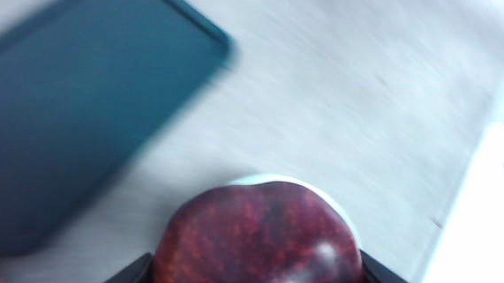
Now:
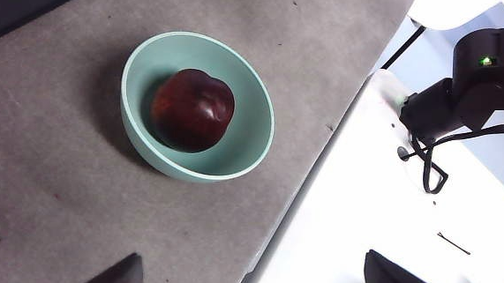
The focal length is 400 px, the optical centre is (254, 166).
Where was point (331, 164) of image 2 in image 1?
[442, 271]
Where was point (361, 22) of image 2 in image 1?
[464, 77]
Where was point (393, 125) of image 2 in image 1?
out of view
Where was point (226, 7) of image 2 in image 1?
[302, 108]
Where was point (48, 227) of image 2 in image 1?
out of view
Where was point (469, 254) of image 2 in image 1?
out of view
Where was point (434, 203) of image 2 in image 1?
out of view
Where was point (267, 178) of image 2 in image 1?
out of view
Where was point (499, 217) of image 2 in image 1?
out of view
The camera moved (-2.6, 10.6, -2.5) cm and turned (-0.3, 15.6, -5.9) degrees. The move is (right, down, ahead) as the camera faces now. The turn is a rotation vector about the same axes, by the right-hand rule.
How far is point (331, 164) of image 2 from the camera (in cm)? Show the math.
In image 1: (442, 271)
Lens distortion: small
Without the rotation = (442, 271) rotated by (0.3, -15.6, 5.9) degrees = (311, 272)
Parallax in y = 272 - 164 = 108 px
Pixels from centre = 272 - 166 = 106 px
Depth = (focal length · move down - pixels from centre · move ahead) / parallax = (400 · 10.6 - 106 · (-2.5)) / 108 = (4240 - (-265)) / 108 = 4505 / 108 = 41.7 cm
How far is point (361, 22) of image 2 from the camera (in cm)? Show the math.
In image 1: (464, 77)
Lens distortion: small
Without the rotation = (464, 77) rotated by (0.3, -15.6, 5.9) degrees = (347, 98)
Parallax in y = 98 - 22 = 76 px
Pixels from centre = 98 - 166 = -68 px
Depth = (focal length · move down - pixels from centre · move ahead) / parallax = (400 · 10.6 - (-68) · (-2.5)) / 76 = (4240 - 170) / 76 = 4070 / 76 = 53.6 cm
